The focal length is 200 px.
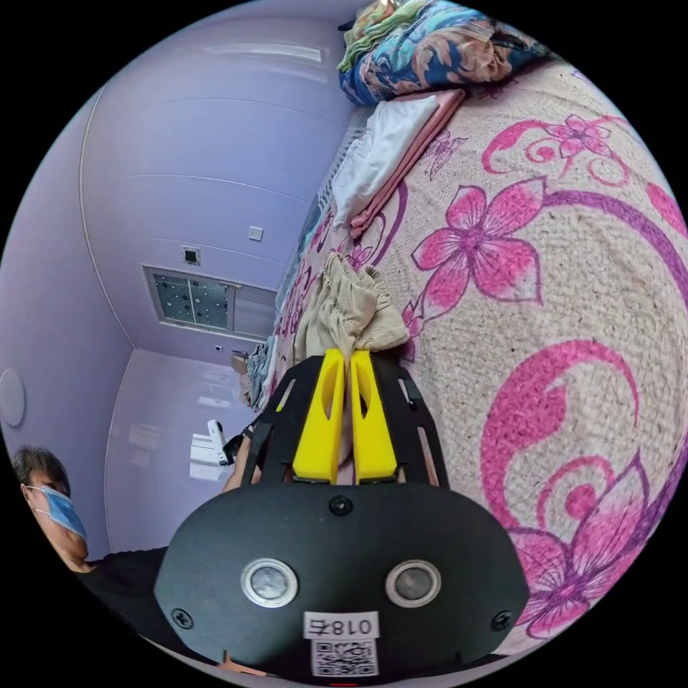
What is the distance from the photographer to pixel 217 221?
3.352 feet

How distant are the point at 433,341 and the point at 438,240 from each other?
8.7 cm

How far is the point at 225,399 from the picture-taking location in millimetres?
2293

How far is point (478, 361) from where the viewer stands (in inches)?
3.97

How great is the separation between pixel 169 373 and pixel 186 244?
1.832m

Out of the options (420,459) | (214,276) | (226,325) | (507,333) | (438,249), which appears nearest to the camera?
(420,459)

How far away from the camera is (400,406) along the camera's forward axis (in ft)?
0.266

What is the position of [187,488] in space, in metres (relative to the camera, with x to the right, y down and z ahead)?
(-1.768, 1.518, 1.509)

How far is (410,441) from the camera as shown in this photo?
0.221 feet

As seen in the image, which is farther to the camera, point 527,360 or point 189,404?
point 189,404

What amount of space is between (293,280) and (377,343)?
3.214 feet

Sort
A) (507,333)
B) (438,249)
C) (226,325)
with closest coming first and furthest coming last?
(507,333) < (438,249) < (226,325)

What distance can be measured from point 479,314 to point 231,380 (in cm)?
288.6

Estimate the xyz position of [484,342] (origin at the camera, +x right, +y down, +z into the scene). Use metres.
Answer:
(0.078, -0.005, 0.098)

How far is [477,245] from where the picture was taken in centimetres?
10.7

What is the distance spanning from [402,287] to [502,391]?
133 millimetres

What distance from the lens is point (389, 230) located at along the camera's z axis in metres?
0.226

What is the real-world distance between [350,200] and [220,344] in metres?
2.385

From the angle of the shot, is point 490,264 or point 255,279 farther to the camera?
point 255,279

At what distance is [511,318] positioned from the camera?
8.4cm

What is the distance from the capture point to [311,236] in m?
0.767

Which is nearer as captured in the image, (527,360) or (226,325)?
(527,360)

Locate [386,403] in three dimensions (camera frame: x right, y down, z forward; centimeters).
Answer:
(1.7, 2.2, 8.2)
